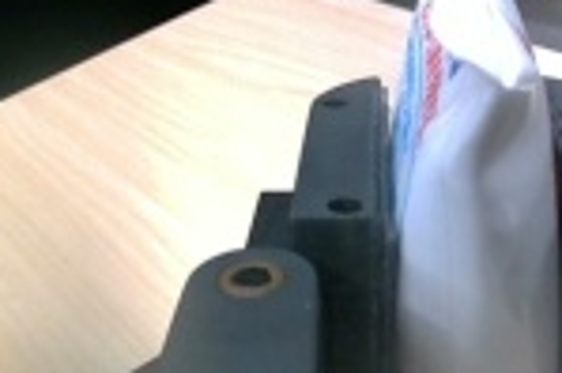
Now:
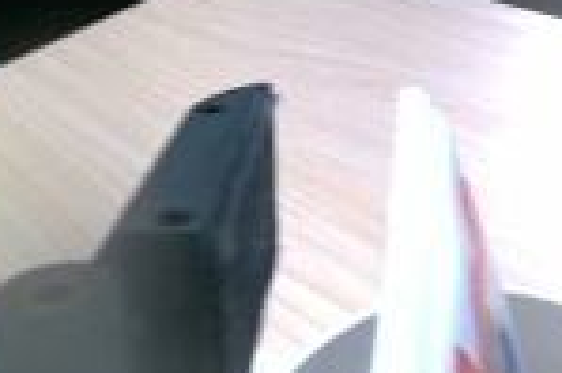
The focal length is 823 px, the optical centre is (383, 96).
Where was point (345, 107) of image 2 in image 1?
hidden
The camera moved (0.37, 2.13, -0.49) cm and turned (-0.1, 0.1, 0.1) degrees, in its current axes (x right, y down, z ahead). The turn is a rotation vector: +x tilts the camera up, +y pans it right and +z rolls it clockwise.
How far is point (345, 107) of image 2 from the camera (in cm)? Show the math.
Match in image 1: hidden, so can't triangulate
Estimated depth ≈ 42.2 cm
